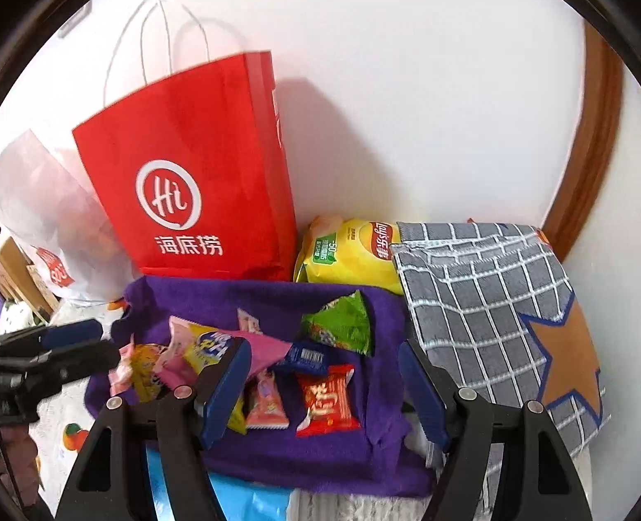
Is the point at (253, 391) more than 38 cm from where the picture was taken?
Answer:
no
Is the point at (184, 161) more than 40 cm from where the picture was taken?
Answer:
no
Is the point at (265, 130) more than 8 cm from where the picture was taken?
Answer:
yes
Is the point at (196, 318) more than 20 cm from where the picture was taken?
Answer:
yes
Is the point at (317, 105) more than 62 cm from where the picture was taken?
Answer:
no
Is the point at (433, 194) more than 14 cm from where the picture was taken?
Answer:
yes
